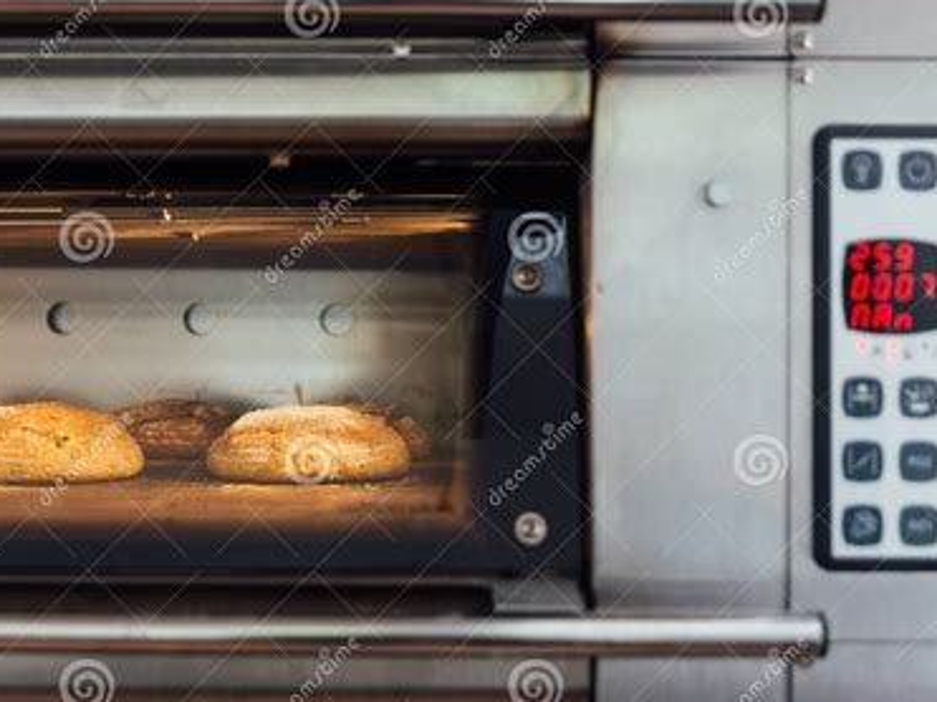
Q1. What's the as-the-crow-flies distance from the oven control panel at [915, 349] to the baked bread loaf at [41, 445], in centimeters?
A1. 72.8cm

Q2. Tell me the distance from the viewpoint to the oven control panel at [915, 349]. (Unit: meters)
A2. 1.591m

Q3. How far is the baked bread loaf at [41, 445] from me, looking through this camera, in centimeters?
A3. 173.9cm

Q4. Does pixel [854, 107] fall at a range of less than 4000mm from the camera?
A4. yes

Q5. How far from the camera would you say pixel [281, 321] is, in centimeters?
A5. 179.2cm

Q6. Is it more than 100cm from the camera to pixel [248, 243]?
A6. yes

